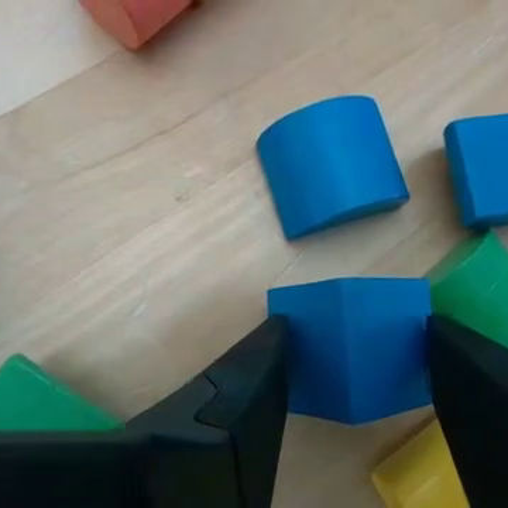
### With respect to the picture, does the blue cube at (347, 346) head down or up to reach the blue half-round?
up

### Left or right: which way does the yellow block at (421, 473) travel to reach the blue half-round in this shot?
left

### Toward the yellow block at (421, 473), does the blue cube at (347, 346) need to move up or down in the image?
down

